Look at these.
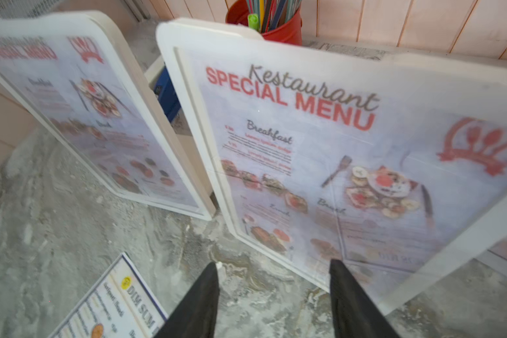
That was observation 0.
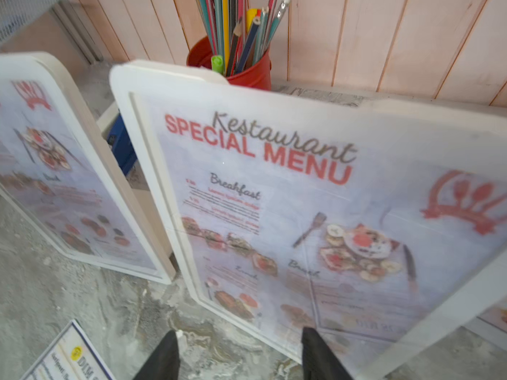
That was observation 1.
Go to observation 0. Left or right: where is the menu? Left.
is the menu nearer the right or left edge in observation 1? Left.
